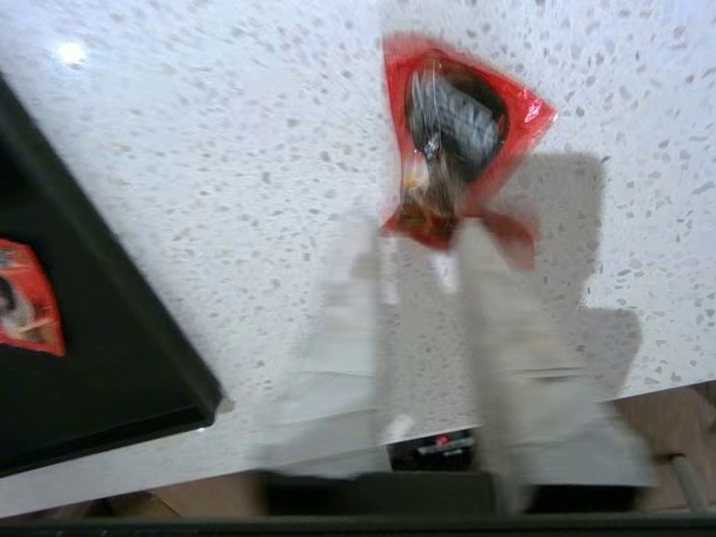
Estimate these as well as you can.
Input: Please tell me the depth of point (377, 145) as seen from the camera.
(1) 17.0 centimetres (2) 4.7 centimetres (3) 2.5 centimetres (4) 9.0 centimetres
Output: 1
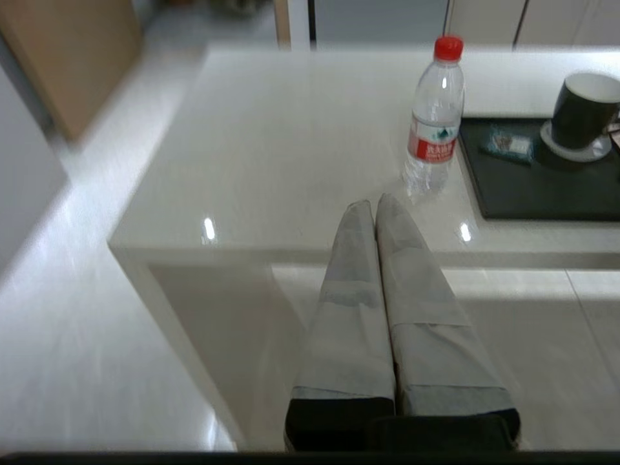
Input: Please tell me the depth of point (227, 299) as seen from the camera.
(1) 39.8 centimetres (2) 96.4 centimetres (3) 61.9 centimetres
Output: 2
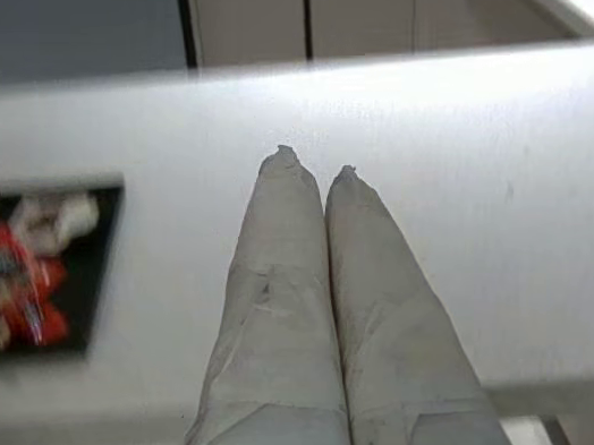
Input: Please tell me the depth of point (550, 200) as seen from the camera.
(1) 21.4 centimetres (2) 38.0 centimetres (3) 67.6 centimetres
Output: 3
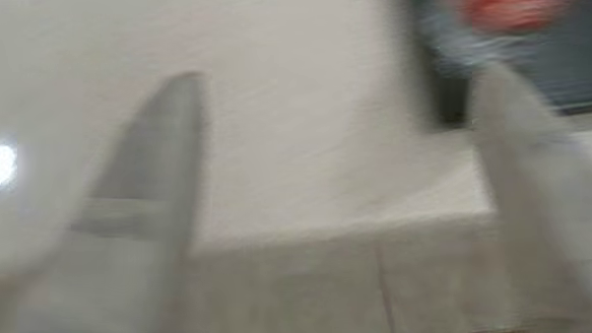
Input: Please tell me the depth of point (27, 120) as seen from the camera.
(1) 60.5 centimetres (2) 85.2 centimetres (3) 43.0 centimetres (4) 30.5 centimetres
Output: 3
